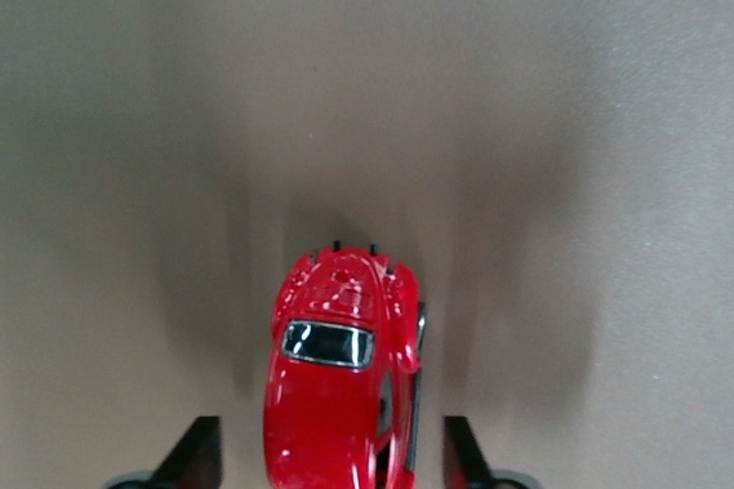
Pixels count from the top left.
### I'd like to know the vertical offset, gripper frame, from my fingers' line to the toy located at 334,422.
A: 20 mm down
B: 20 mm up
B

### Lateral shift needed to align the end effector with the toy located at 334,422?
3 mm right.

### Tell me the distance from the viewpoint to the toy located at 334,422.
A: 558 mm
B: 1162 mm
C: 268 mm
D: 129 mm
D

